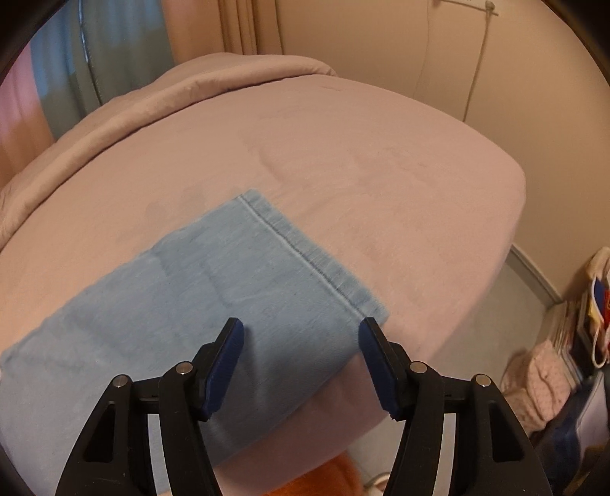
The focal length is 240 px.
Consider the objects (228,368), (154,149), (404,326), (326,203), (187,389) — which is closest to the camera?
(187,389)

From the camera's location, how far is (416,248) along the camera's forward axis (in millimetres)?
166

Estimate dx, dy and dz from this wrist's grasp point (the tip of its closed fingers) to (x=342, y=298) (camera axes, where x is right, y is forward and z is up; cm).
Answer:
(2.1, 0.6, 1.5)

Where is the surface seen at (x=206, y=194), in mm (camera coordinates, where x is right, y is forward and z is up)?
(-95, 206, 66)

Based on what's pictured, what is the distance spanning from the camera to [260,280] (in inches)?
5.64

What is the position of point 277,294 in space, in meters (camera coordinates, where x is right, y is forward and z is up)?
(-0.017, 0.137, -0.019)

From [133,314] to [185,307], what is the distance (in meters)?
0.046

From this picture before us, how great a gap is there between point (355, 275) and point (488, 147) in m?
0.420

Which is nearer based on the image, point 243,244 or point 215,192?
point 243,244

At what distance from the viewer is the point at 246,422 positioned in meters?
0.095

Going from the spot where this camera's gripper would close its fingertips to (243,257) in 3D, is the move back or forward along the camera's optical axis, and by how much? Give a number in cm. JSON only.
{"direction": "forward", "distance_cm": 2.5}

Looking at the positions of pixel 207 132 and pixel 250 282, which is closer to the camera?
pixel 250 282

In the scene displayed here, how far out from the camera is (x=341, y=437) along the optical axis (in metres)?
0.094

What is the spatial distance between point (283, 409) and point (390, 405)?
5.9cm

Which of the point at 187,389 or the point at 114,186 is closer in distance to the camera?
the point at 187,389

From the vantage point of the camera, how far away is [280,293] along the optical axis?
13.7 centimetres

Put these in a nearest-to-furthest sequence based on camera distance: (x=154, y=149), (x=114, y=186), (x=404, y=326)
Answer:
(x=404, y=326), (x=114, y=186), (x=154, y=149)

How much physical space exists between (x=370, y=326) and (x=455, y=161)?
0.944ft

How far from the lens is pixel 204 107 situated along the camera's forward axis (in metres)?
0.403

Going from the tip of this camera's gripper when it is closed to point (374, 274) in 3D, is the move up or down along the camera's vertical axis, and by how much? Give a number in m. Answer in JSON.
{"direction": "up", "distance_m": 0.028}

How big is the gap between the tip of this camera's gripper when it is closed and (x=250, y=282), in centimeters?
4.4

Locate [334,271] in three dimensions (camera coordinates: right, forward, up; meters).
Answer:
(0.018, 0.146, -0.006)

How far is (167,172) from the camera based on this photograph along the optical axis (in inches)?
9.51

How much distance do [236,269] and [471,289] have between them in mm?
171

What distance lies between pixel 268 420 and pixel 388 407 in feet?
0.208

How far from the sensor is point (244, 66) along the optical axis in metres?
0.440

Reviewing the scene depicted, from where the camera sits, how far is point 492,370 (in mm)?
570
